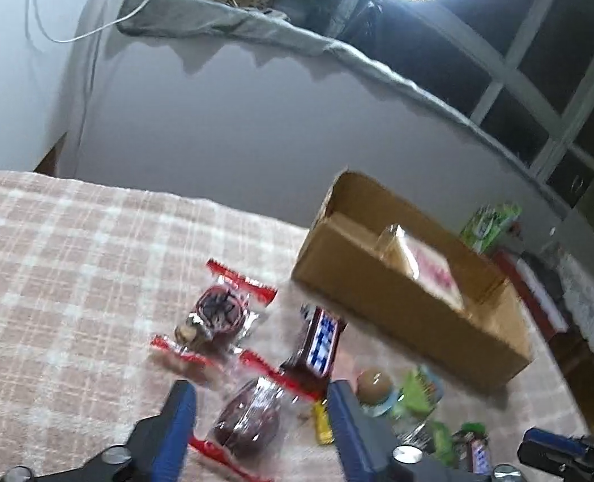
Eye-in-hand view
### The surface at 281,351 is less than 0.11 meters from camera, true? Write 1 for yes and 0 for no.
0

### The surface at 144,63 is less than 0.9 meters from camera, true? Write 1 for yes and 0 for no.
1

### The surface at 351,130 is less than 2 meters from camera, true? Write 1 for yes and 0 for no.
1

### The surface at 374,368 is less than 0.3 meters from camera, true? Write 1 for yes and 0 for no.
1

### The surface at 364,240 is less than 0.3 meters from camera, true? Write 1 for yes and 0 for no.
0

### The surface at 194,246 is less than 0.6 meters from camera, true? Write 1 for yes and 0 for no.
1

